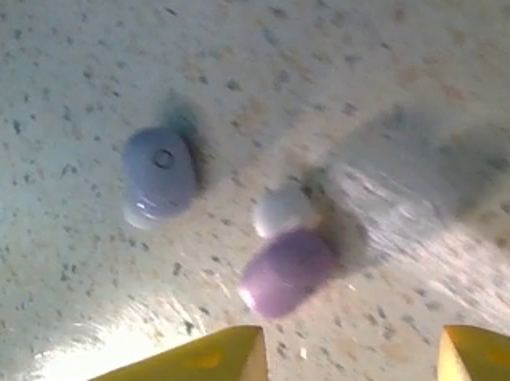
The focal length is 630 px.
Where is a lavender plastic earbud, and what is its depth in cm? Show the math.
Location: (156, 154)
Edge pixels: (160, 128), (160, 224)
Apparent size = 224 − 128 = 96 px
Actual size ≈ 2.3 cm
Depth = focal length × actual size ÷ apparent size = 630 × 2.3 ÷ 96 = 15.1 cm
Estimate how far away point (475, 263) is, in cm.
11.5
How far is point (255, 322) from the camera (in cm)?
14.9
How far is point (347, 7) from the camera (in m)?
0.120
